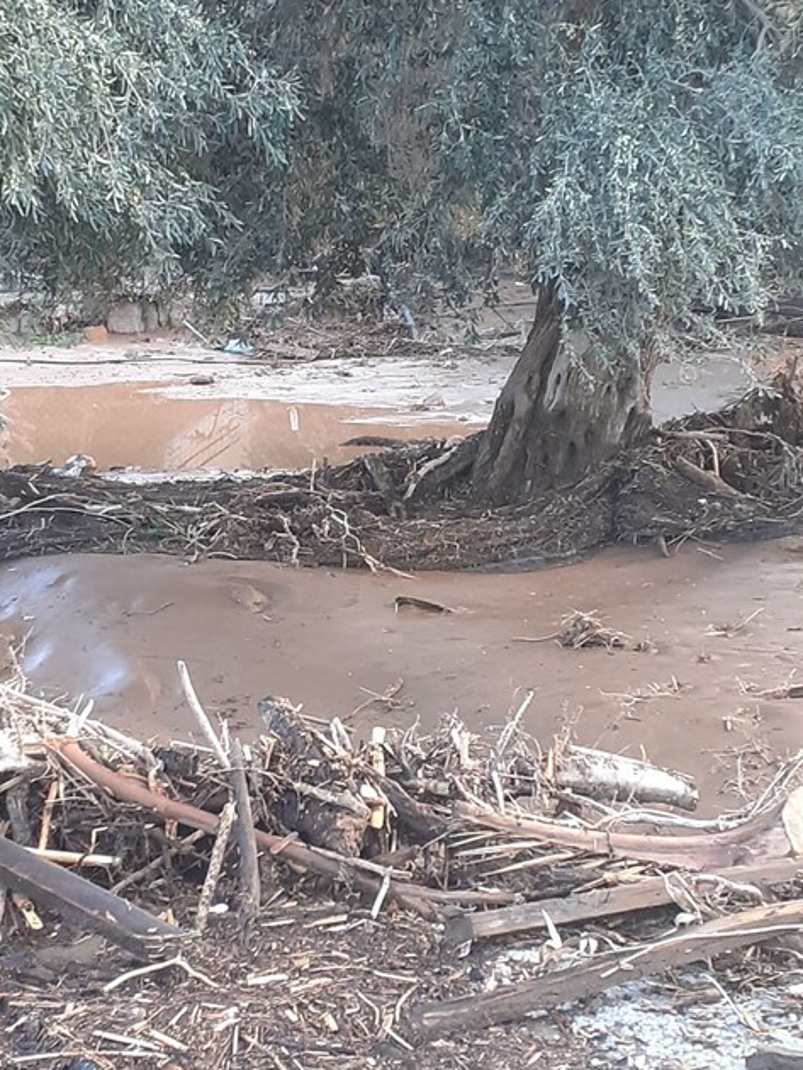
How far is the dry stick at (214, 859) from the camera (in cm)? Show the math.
Edge pixels: (231, 799), (197, 935)
Actual span ≈ 39.3 cm
Span in pixels = √((231 - 197)² + (935 - 799)²) = 140 px
Focal length ≈ 1290 px
Distance = focal length × actual span / span in pixels = 1290 × 39.3 / 140 = 362.1 cm
